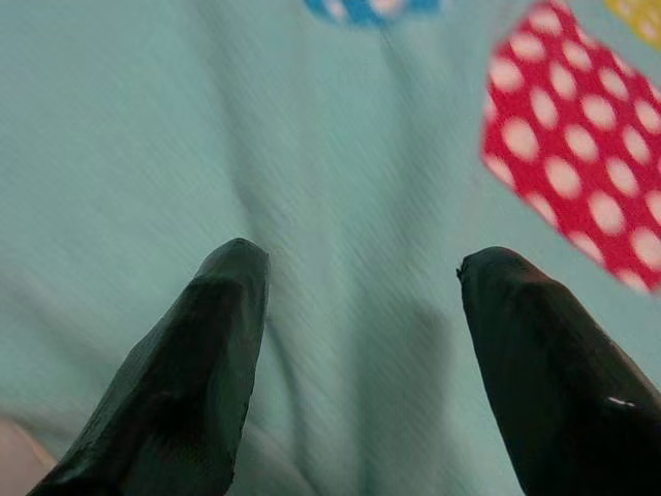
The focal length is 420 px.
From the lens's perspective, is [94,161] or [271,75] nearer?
[94,161]

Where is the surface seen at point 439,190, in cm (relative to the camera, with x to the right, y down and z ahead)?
(3.9, -2.0, 15.0)

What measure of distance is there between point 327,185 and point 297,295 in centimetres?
4.3

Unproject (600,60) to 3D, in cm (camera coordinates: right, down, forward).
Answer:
(15.7, -10.8, 24.6)

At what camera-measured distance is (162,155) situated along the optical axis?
0.13 m

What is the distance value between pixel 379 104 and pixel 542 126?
0.313 ft

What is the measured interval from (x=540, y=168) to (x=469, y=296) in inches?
5.02

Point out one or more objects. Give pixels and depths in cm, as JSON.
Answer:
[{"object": "red dotted square", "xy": [579, 155], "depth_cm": 21.1}]

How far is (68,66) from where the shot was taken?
0.439 ft

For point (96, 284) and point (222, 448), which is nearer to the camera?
point (222, 448)

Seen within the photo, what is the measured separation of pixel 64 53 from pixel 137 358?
0.12 meters

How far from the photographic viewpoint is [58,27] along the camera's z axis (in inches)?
5.47

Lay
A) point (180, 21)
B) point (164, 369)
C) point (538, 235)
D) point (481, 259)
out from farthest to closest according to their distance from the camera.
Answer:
point (538, 235) → point (180, 21) → point (481, 259) → point (164, 369)

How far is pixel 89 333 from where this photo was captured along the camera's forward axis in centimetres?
10.9

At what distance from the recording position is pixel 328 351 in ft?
0.36

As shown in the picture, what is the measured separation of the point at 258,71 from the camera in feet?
0.49

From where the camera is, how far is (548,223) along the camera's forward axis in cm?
18.5

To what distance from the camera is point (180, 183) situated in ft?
0.41
